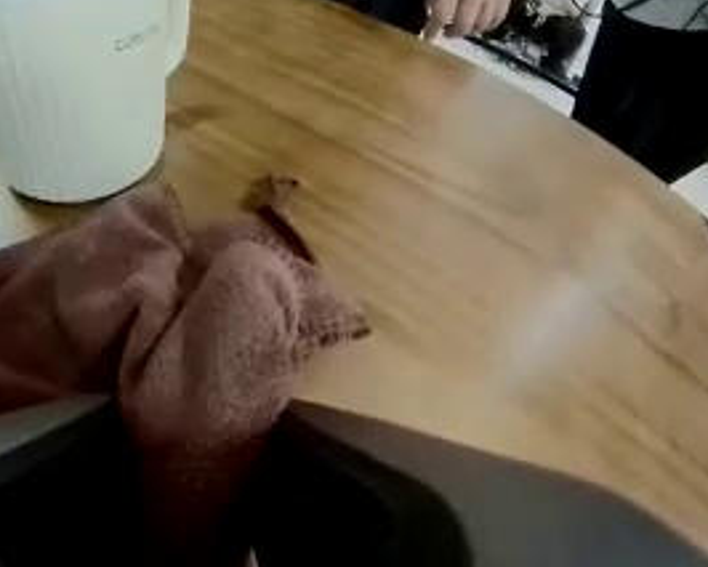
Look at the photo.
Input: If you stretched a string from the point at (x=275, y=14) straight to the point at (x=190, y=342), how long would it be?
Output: 33.7 centimeters
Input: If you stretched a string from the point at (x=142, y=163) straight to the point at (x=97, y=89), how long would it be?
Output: 5.0 centimeters
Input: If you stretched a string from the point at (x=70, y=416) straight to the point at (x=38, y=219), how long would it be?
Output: 11.1 centimeters
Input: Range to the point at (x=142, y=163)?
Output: 15.7 centimeters
